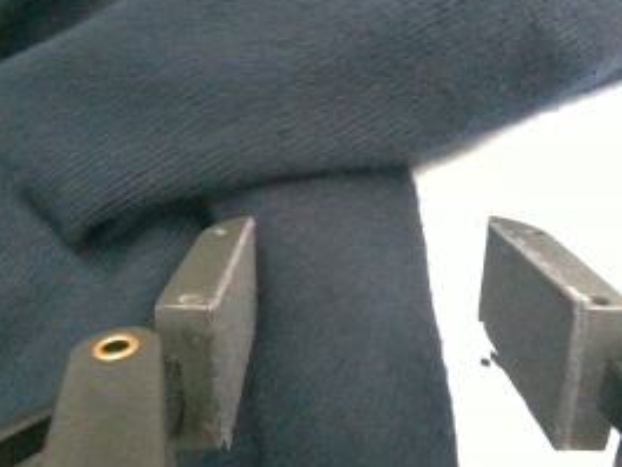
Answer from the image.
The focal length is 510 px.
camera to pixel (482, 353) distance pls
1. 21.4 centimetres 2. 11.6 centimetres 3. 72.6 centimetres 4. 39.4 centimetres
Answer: 2
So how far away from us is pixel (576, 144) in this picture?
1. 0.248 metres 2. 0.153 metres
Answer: 2
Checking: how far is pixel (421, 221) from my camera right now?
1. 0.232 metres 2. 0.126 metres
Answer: 2
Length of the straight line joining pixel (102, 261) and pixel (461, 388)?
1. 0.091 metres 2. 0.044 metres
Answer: 1
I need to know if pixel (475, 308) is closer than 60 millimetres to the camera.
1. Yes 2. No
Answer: 2
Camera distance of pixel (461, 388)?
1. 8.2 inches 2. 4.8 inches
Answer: 2
